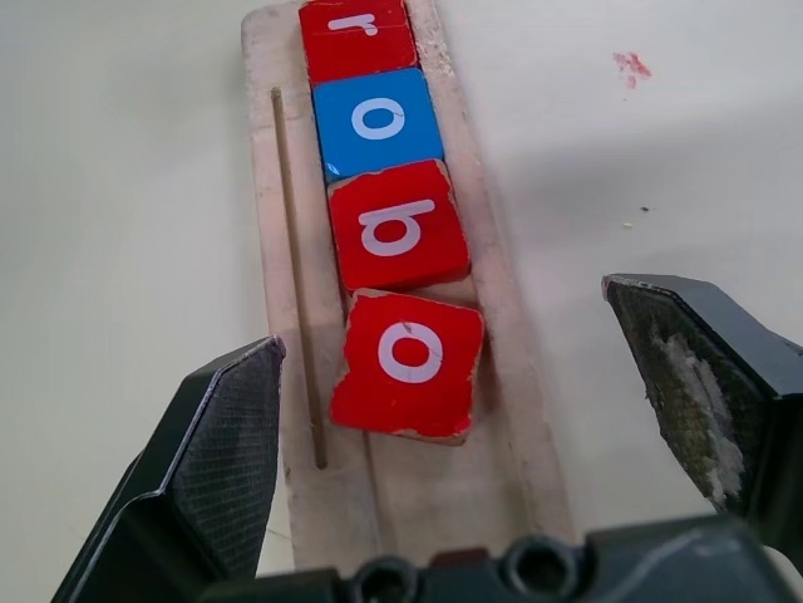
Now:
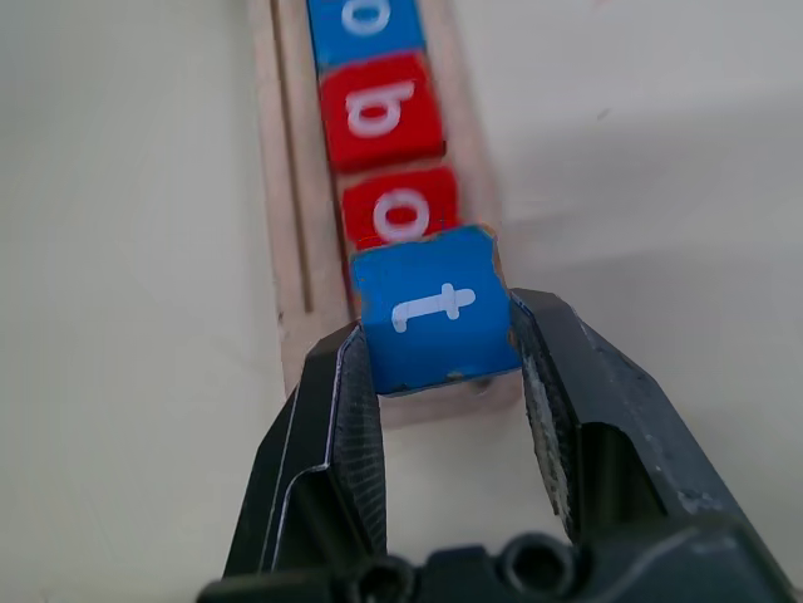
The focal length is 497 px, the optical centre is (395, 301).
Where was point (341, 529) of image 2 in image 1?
on the gripper
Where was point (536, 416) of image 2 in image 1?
on the gripper
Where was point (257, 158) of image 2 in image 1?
[267, 279]
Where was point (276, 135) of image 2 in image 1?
[287, 251]
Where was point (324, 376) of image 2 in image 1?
on the gripper
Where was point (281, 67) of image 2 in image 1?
[286, 172]
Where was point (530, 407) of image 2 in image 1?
on the gripper
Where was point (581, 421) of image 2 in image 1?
on the gripper
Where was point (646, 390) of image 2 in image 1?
on the gripper
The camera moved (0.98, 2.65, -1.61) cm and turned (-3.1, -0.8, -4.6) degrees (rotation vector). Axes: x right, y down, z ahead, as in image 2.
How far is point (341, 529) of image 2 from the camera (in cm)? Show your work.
Match in image 1: it moves with the camera, so can't triangulate
Depth by eye ≈ 6.6 cm
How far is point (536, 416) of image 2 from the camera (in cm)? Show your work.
Match in image 1: it moves with the camera, so can't triangulate
Depth by eye ≈ 7.9 cm
